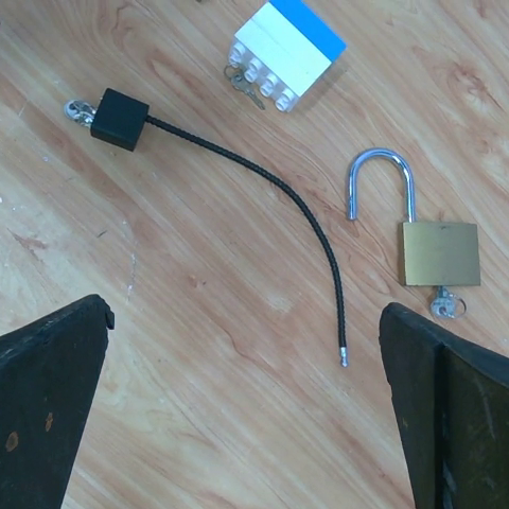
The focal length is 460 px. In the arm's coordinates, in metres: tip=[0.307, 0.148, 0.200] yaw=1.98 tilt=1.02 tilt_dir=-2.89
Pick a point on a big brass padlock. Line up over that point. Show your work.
Big brass padlock: pixel (438, 244)
Spot straight below the gripper: (192, 309)
Error right in the picture ≈ 0.191 m
Error up in the picture ≈ 0.050 m
Picture right, in the arm's axes = (cos(yaw), sin(yaw)) = (cos(1.98), sin(1.98)) = (-0.398, 0.917)
Picture up, in the arm's axes = (-sin(yaw), cos(yaw)) = (-0.917, -0.398)
Move = error right * picture right + error up * picture up = 0.191 * (-0.398, 0.917) + 0.050 * (-0.917, -0.398) = (-0.122, 0.155) m
New position = tip + move = (0.307, 0.148) + (-0.122, 0.155) = (0.185, 0.303) m
Length of the move = sqrt((-0.122)^2 + 0.155^2) = 0.197 m
Lined up already (within 0.02 m)? 0.197 >= 0.02, so no
